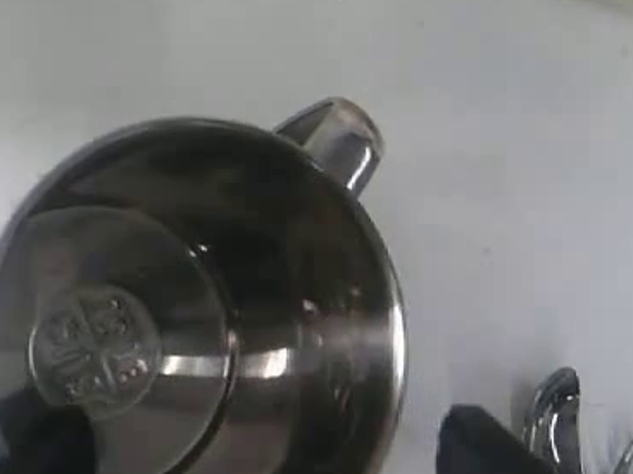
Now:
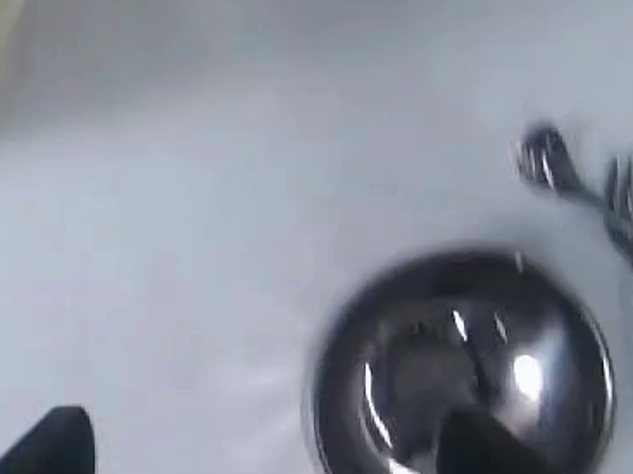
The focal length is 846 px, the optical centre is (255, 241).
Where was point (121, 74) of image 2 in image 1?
[33, 142]
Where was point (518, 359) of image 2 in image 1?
out of view
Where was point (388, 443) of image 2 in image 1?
out of view
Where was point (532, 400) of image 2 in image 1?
out of view
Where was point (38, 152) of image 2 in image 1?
out of view
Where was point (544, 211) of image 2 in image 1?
out of view
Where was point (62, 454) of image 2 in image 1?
on the gripper
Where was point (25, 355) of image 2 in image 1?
out of view
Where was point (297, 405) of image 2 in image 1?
out of view
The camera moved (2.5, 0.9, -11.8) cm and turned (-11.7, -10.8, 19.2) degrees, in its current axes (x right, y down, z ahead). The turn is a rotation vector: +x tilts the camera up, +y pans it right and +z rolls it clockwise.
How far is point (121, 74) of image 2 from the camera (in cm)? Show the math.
Match in image 1: (33, 142)
Lens distortion: small
With the camera's turn undone = (33, 142) rotated by (11.7, 10.8, -19.2) degrees = (141, 24)
Parallax in y = 24 - 74 = -50 px
Pixels from centre = 24 - 241 = -217 px
Depth = (focal length · move down - pixels from centre · move ahead) / parallax = (846 · 0.9 - (-217) · (-11.8)) / (-50) = (761.4 - 2560.6) / (-50) = -1799.2 / (-50) = 36.0 cm
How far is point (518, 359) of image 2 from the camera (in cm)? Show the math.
Match in image 1: out of view, so can't triangulate
Depth ≈ 35.4 cm
